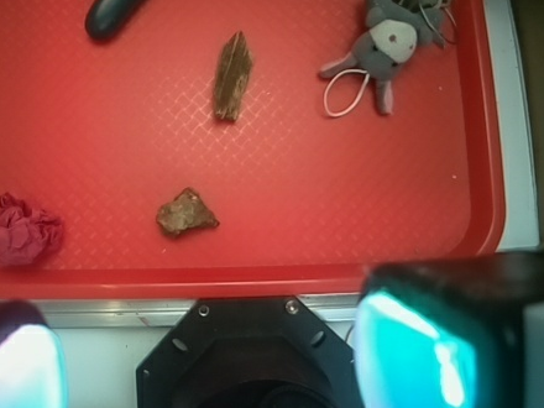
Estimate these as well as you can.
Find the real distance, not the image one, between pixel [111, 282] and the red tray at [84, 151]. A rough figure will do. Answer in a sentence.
It's about 10 centimeters.
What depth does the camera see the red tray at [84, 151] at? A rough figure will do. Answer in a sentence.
It's about 28 centimeters away.
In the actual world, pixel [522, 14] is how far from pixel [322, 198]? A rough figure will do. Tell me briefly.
Somewhere around 23 centimeters.
